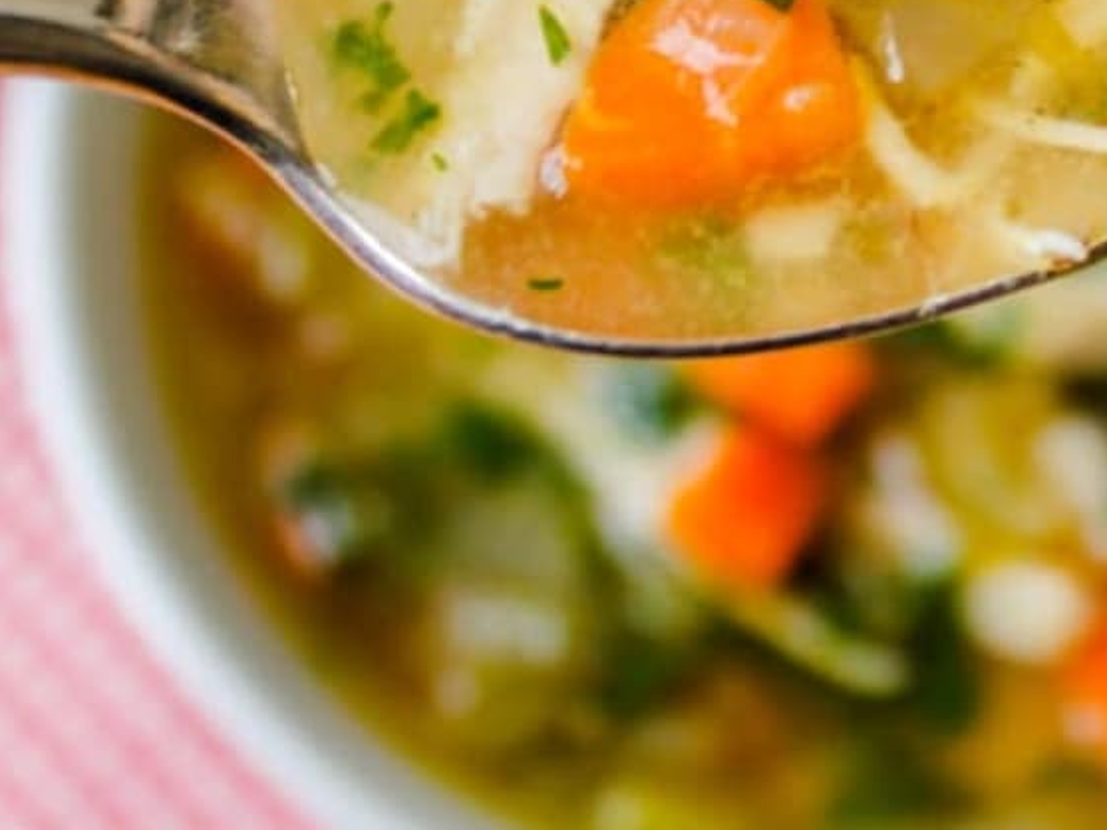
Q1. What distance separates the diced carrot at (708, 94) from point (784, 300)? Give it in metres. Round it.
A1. roughly 0.01 m

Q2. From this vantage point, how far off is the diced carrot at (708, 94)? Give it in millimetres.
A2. roughly 192 mm

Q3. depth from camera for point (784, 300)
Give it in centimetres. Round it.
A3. roughly 19 cm

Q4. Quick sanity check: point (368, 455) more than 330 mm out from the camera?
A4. nope

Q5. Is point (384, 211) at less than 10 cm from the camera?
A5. nope

